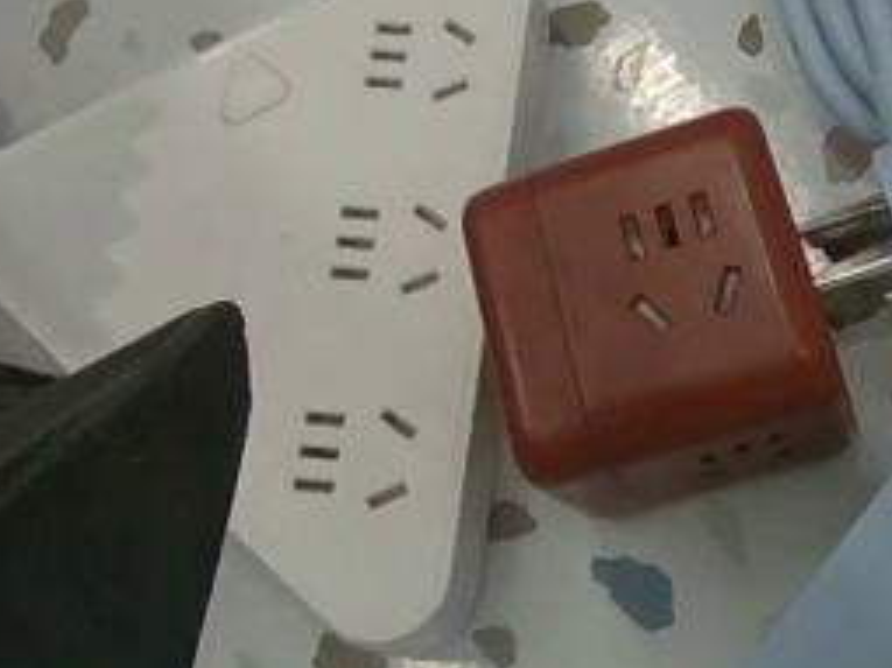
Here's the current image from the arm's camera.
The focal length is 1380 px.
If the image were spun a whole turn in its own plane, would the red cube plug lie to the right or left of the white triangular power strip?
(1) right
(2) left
1
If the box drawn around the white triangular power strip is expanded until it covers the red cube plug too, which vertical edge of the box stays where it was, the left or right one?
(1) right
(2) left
2
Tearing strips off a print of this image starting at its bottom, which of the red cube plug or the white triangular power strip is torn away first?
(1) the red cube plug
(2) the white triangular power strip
1
